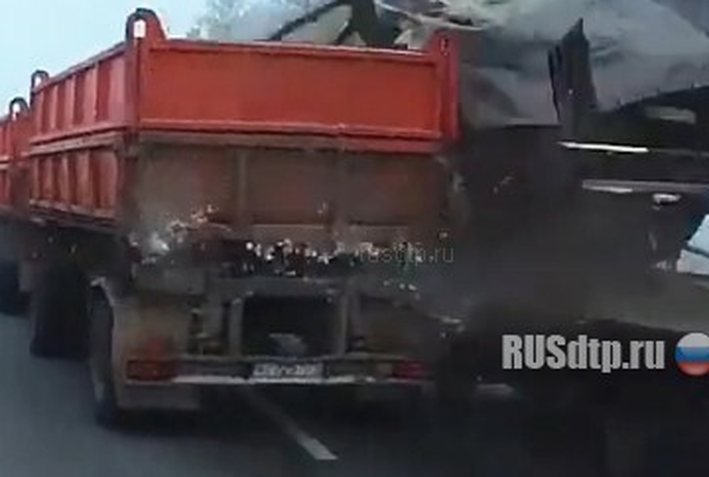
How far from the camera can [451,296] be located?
456 inches

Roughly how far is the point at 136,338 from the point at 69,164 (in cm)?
393

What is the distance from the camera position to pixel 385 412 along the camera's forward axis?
1441cm

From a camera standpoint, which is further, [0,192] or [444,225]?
[0,192]

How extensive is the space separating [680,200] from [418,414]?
299cm

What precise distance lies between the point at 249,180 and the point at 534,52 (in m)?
2.40

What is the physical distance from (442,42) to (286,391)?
3759 mm

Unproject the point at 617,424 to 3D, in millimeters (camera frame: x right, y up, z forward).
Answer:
(1456, -1031, 10461)

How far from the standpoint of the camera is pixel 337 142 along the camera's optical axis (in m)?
13.1

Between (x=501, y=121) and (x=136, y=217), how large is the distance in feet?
9.06

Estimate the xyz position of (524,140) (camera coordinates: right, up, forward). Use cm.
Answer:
(120, 69, 1337)

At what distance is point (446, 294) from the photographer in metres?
11.7

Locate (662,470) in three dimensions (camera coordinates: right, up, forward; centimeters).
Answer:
(169, -127, 1033)

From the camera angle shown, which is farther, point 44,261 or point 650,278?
point 44,261

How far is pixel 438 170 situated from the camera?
13.3 metres

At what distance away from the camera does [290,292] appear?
12678 millimetres

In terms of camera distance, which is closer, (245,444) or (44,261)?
(245,444)

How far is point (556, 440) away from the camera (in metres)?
13.0

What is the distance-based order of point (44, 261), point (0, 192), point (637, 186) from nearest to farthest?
1. point (637, 186)
2. point (44, 261)
3. point (0, 192)

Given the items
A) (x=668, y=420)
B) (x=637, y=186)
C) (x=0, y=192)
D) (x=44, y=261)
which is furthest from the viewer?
(x=0, y=192)

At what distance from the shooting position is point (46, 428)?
1343 cm

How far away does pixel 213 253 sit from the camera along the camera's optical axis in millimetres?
12726

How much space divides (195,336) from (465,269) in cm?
185
